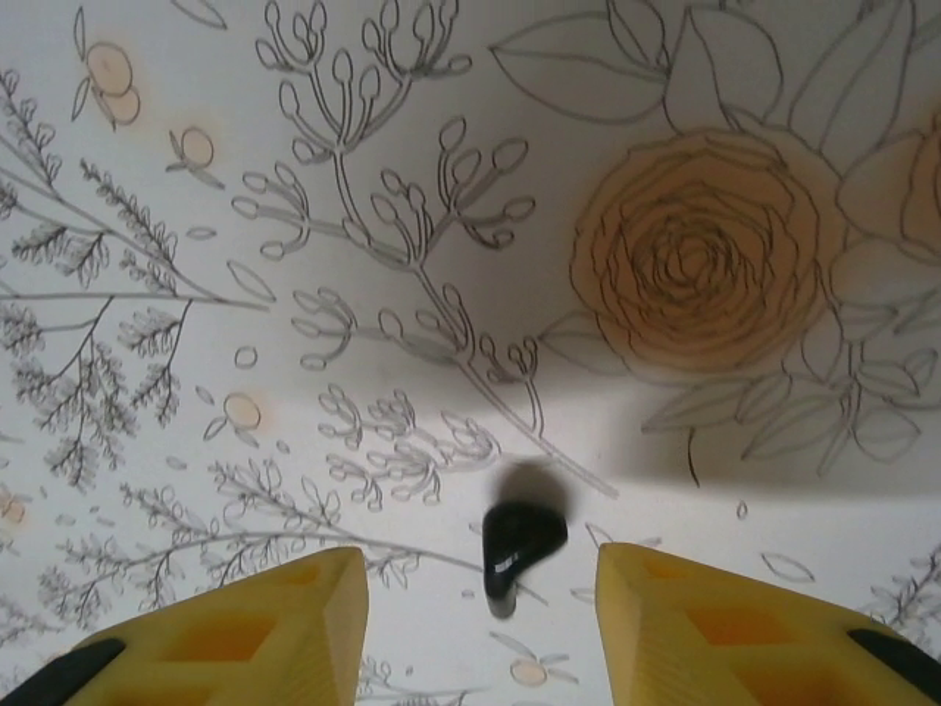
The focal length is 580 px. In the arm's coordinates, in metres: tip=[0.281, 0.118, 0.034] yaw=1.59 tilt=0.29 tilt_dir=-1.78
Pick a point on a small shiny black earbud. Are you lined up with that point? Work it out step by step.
Small shiny black earbud: at (524, 533)
Going straight down, the gripper lands at: (513, 488)
Gap right in the image: about 0.003 m
Gap up in the image: about -0.006 m
Image right, in the arm's axes = (cos(yaw), sin(yaw)) = (cos(1.59), sin(1.59)) = (-0.019, 1.000)
Image up, in the arm's axes = (-sin(yaw), cos(yaw)) = (-1.000, -0.019)
Move = gap right * image right + gap up * image up = 0.003 * (-0.019, 1.000) + (-0.006) * (-1.000, -0.019) = (0.006, 0.003) m
New position = tip + move = (0.281, 0.118) + (0.006, 0.003) = (0.287, 0.121) m
Length of the move = sqrt(0.006^2 + 0.003^2) = 0.007 m
Lined up (within 0.02 m)? 0.007 < 0.02, so yes
